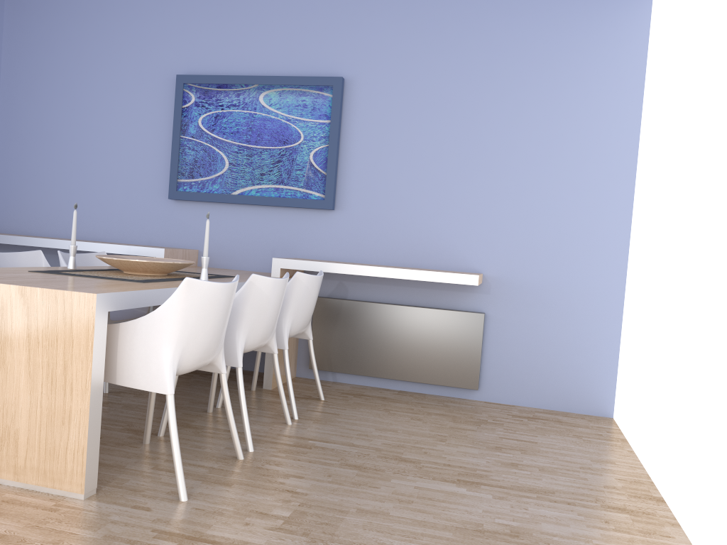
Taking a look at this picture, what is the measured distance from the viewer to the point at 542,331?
4064 millimetres

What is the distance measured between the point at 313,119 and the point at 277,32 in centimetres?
70

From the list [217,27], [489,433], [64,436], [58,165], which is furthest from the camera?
[58,165]

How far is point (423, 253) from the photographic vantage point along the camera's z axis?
424cm

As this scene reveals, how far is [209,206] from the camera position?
15.1 ft

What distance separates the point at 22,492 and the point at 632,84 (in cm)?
386

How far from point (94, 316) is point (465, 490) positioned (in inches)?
61.9

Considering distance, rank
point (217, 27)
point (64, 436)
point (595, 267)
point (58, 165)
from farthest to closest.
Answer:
point (58, 165) → point (217, 27) → point (595, 267) → point (64, 436)

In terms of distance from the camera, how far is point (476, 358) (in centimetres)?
409

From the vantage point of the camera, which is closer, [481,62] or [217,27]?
[481,62]

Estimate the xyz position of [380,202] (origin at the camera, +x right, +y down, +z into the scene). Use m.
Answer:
(0.12, -0.48, 4.30)

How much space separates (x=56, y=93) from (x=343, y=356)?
304 cm

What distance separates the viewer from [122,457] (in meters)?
2.62

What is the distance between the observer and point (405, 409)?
3.77 metres

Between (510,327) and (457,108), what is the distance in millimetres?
1482

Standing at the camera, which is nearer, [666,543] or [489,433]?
[666,543]

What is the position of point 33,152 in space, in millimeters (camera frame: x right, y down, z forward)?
(-2594, -939, 4942)

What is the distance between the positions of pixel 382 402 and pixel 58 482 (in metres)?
2.07

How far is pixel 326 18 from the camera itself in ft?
14.3

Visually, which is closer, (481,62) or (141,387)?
(141,387)

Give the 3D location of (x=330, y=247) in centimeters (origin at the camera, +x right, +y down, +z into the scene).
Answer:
(-23, -18, 439)

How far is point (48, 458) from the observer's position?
221 cm

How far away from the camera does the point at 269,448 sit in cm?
288
